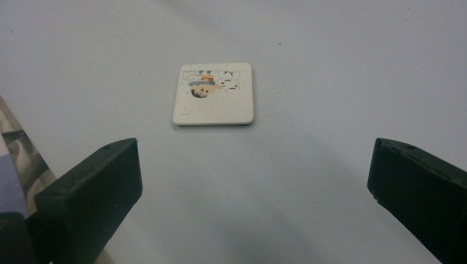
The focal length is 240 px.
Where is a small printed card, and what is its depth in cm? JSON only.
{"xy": [215, 90], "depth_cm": 18.2}
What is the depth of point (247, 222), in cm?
13.8
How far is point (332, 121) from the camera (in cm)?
17.1
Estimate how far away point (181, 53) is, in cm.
21.1
